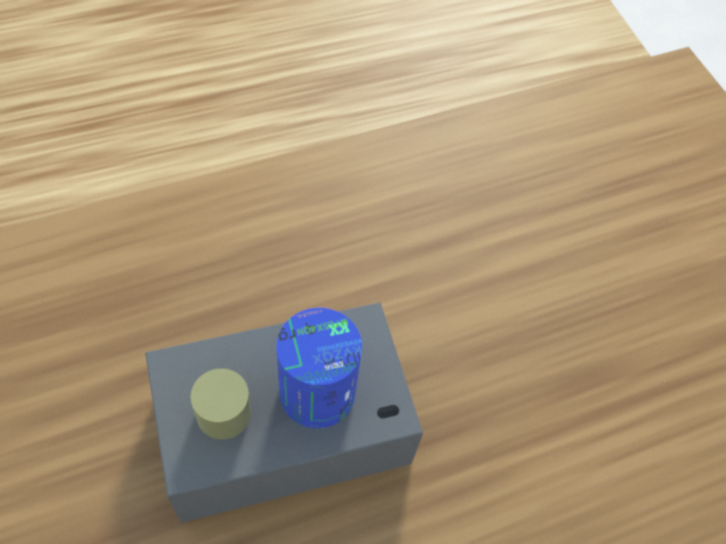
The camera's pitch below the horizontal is 59 deg.
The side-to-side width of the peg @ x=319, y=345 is 2.5 cm.
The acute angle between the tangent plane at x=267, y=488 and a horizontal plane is 90 deg.
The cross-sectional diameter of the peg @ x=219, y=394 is 1.8 cm.
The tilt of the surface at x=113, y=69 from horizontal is 0 deg.
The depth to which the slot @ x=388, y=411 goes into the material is 0.5 cm.
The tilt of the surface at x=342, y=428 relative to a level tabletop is 1 deg.
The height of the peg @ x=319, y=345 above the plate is 3.6 cm.
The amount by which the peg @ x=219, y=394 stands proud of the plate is 1.6 cm.
